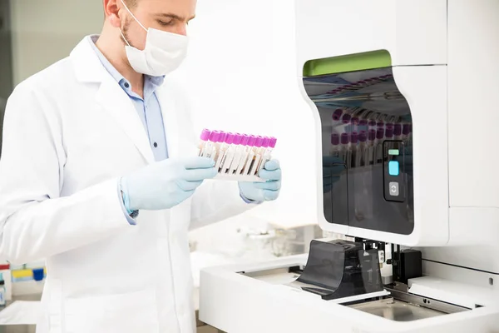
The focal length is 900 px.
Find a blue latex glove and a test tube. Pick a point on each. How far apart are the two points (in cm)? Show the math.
Blue latex glove: pixel (165, 183), depth ≈ 182.7 cm
Test tube: pixel (256, 155), depth ≈ 190.8 cm
Gap in the image plane ≈ 19.3 cm
Depth gap = 190.8 − 182.7 = 8.1 cm
Straight-line distance = √(gap in the image plane² + depth gap²) = √(19.3² + 8.1²) = 20.9 cm
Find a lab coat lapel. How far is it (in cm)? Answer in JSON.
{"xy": [124, 115], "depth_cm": 197.8}
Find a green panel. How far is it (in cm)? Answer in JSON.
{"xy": [348, 63], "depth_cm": 180.3}
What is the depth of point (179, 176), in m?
1.831
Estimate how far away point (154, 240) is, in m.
1.978
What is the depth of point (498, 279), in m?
1.780
